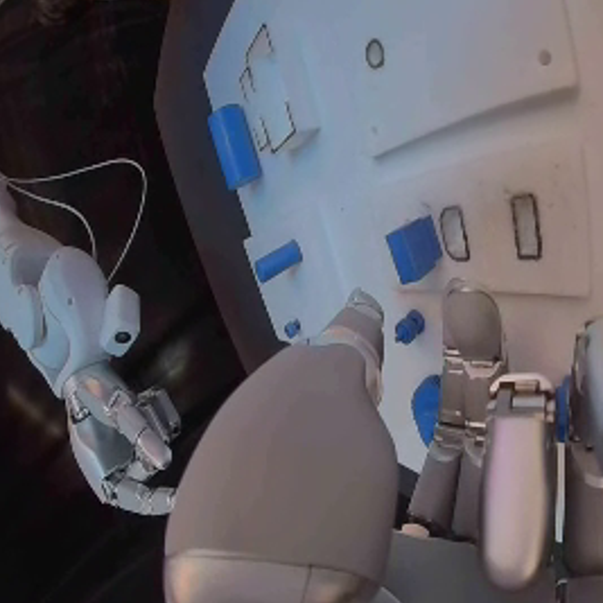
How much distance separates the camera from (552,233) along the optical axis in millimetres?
86

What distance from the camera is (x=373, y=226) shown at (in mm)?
168

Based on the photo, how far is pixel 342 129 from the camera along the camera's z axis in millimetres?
166

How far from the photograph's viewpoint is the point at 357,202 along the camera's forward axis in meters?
0.174

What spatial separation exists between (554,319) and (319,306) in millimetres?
169

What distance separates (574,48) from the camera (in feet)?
0.204

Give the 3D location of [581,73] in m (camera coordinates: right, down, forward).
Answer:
(0.083, -0.066, 0.063)

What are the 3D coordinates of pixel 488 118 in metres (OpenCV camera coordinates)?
(0.066, -0.059, 0.096)

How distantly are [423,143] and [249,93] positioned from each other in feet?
0.460

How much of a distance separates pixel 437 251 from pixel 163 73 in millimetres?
500

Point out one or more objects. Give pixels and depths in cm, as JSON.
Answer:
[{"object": "blue block", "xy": [412, 251], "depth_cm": 12.2}]

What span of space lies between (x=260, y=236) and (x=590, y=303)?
0.831 ft

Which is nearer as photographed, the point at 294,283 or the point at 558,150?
the point at 558,150

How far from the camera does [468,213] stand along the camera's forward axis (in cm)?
11.4

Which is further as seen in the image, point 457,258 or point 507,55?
point 457,258

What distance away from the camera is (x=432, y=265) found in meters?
0.129

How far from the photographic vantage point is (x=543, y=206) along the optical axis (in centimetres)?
8.7

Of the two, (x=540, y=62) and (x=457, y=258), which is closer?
(x=540, y=62)
